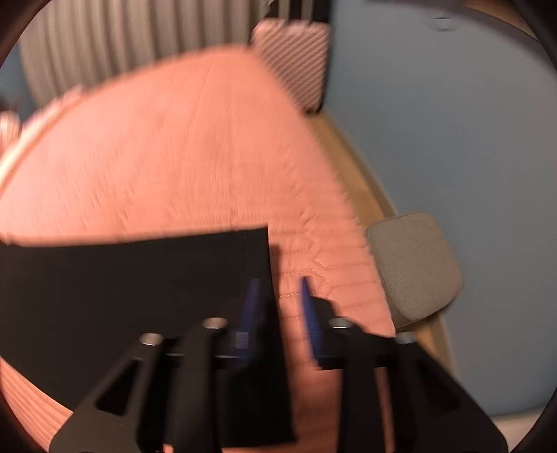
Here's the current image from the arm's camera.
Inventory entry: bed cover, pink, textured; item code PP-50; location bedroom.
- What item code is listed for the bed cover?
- PP-50
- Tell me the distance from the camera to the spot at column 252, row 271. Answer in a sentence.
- The camera's distance to the spot at column 252, row 271 comes out to 184 mm.
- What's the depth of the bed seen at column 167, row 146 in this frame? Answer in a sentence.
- The bed seen at column 167, row 146 sits 306 mm from the camera.
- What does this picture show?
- It shows a robot gripper over a black piece of fabric laid on a bed with a pink cover.
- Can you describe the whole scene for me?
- A bed with a textured pink cover stands beside a blue-grey wall, with a grey cushioned seat in the gap between them. A black piece of fabric is laid flat on the bed. Two dark gripper fingers reach in from the bottom of the view, and the background is blurry.
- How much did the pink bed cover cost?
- I can't tell from the photo.
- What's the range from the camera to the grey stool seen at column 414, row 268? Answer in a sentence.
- The depth of the grey stool seen at column 414, row 268 is 466 mm.
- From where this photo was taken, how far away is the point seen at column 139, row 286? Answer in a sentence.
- The point seen at column 139, row 286 appears at a camera distance of 171 mm.
